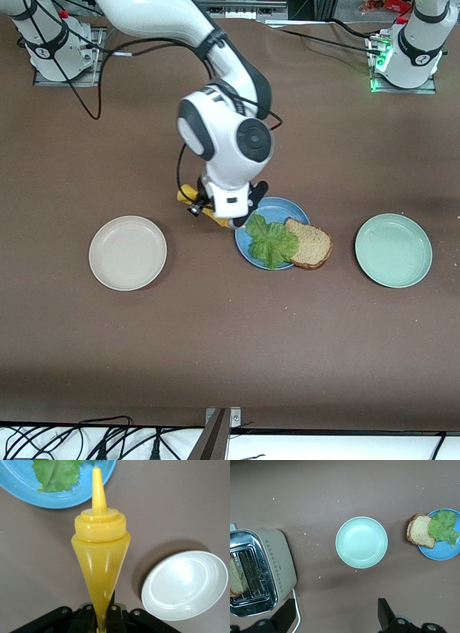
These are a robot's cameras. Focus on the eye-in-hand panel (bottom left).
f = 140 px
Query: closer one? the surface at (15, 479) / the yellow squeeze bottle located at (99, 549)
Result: yellow squeeze bottle located at (99, 549)
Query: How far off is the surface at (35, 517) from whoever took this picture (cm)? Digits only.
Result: 24.1
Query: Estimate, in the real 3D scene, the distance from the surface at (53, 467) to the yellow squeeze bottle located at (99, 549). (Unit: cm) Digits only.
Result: 17.1
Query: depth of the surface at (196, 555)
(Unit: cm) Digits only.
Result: 28.3
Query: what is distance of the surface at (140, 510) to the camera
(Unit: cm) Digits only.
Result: 25.3
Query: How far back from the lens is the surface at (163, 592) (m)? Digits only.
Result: 0.333
